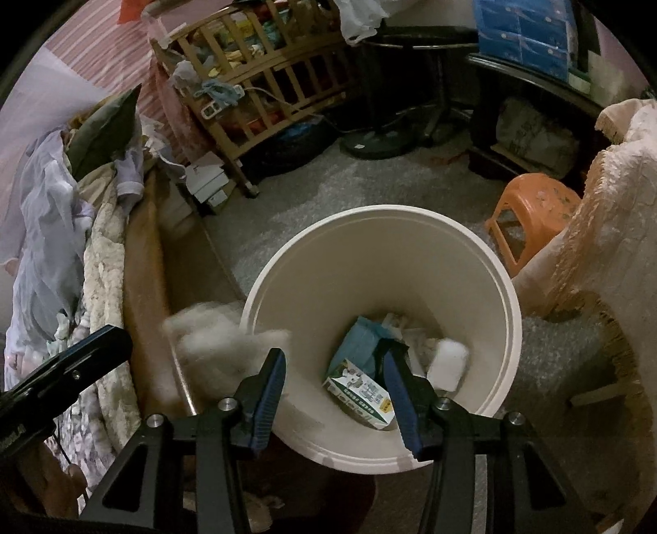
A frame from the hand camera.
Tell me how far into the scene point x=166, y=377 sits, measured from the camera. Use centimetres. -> The camera is 15.1 cm from point x=166, y=377.
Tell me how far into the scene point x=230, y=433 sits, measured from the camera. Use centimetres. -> The camera is 6.5 cm from point x=230, y=433.
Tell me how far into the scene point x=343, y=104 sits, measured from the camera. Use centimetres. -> The camera is 91.0 cm from point x=343, y=104.
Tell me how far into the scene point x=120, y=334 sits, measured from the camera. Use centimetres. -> The camera is 9.8 cm from point x=120, y=334.
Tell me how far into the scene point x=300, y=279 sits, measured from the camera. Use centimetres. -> The camera is 30.4 cm from point x=300, y=279.
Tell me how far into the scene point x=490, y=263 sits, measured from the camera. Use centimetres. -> The camera is 20.6 cm from point x=490, y=263.
